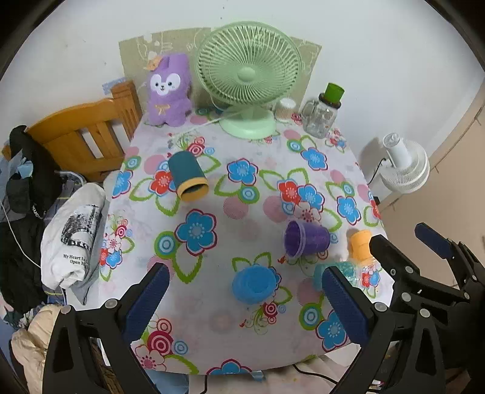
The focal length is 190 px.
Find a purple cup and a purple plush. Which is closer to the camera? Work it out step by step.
Purple cup: pixel (303, 238), depth ≈ 30.2 cm
Purple plush: pixel (169, 82), depth ≈ 38.3 cm
Comparison: 30.2 < 38.3
Closer to the camera: purple cup
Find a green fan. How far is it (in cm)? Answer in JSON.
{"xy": [248, 63], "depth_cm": 26.4}
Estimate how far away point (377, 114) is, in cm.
58.0
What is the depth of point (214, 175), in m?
0.424
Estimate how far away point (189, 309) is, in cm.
29.0
